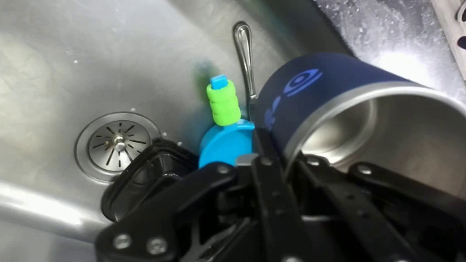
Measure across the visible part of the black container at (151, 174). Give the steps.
Actual size ≈ 13.8 cm
Opposite edges: (101, 203), (183, 148)
Apparent size = √((183 - 101)² + (203 - 148)²) = 99 px
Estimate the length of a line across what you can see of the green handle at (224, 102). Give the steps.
Actual size ≈ 3.4 cm
Opposite edges: (210, 106), (237, 99)
Apparent size = √((237 - 210)² + (106 - 99)²) = 28 px
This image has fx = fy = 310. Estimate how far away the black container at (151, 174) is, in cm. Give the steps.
Depth = focal length × actual size / apparent size = 310 × 13.8 / 99 = 43.2 cm
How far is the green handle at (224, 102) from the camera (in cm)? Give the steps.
Depth = focal length × actual size / apparent size = 310 × 3.4 / 28 = 37.6 cm
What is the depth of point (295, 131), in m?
0.13
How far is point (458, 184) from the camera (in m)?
0.14
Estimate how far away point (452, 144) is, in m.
0.14
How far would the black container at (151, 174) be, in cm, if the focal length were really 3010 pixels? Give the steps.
Depth = focal length × actual size / apparent size = 3010 × 13.8 / 99 = 419.6 cm
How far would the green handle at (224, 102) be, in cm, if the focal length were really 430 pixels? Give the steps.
Depth = focal length × actual size / apparent size = 430 × 3.4 / 28 = 52.2 cm
